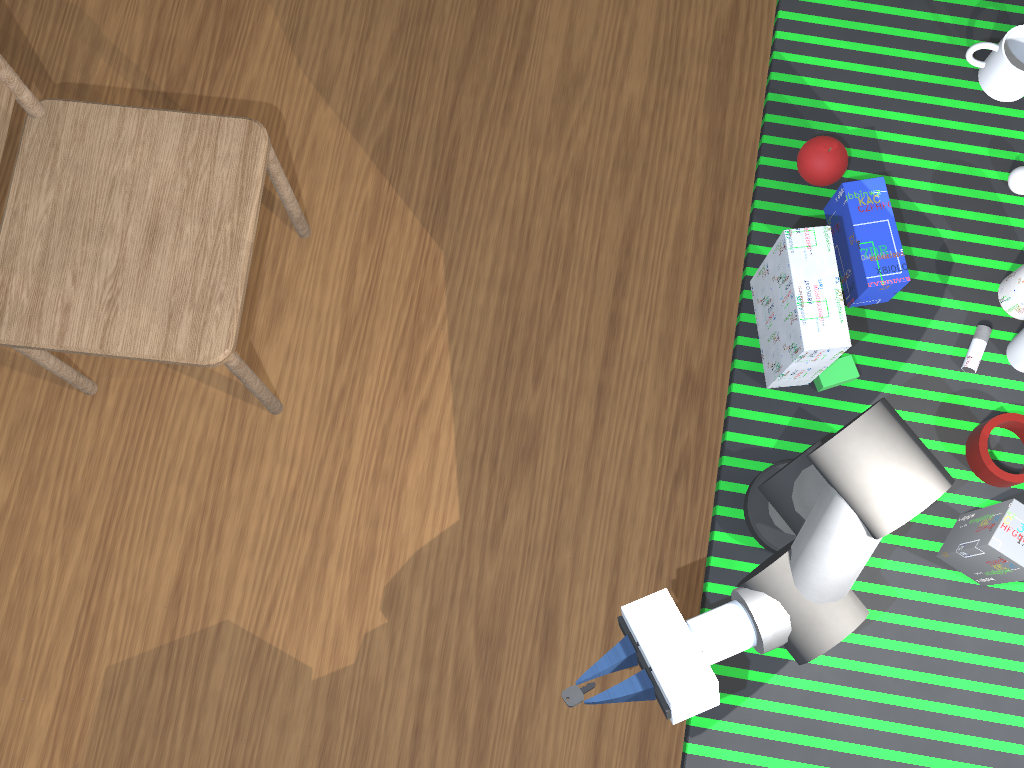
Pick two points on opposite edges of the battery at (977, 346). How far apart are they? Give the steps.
Actual size: about 7.3 cm
Endpoints: (968, 371), (985, 326)
Size in pixels = sqrt((985 - 968)^2 + (371 - 326)^2) = 48 px
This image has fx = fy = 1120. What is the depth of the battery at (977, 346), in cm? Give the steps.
Depth = focal length * actual size / size in pixels = 1120 * 7.3 / 48 = 170.3 cm
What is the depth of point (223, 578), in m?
2.18
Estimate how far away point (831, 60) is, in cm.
175.2
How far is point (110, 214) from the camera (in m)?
1.87
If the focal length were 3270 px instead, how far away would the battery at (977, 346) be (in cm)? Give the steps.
Depth = focal length * actual size / size in pixels = 3270 * 7.3 / 48 = 497.3 cm
